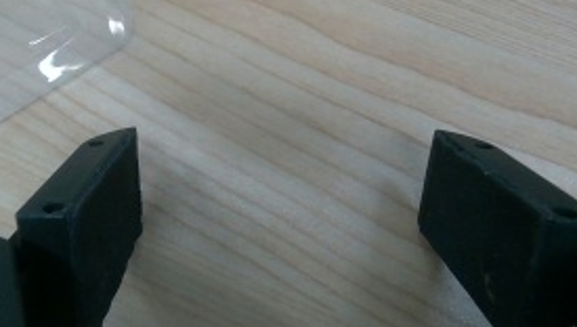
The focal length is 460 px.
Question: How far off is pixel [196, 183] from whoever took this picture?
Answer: ~0.110 m.

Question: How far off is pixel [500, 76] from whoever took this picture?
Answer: ~0.130 m.

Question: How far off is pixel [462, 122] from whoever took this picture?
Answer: ~0.123 m.

